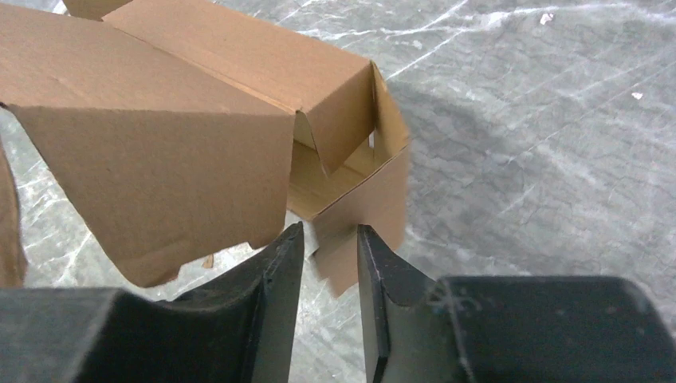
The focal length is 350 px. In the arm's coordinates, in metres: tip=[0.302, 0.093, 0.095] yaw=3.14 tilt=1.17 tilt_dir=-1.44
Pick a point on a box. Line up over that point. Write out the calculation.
Box: pixel (200, 117)
Where the gripper would land: (330, 233)
Gap right in the picture ≈ -0.022 m
Gap up in the picture ≈ 0.028 m
Picture right, in the arm's axes = (cos(yaw), sin(yaw)) = (cos(3.14), sin(3.14)) = (-1.000, 0.002)
Picture up, in the arm's axes = (-sin(yaw), cos(yaw)) = (-0.002, -1.000)
Move = gap right × picture right + gap up × picture up = -0.022 × (-1.000, 0.002) + 0.028 × (-0.002, -1.000) = (0.022, -0.028) m
Target = tip + move = (0.302, 0.093) + (0.022, -0.028) = (0.324, 0.065) m
Distance to move = √(0.022² + (-0.028)²) = 0.036 m
Lined up before moving (within 0.02 m)? 0.036 ≥ 0.02, so no
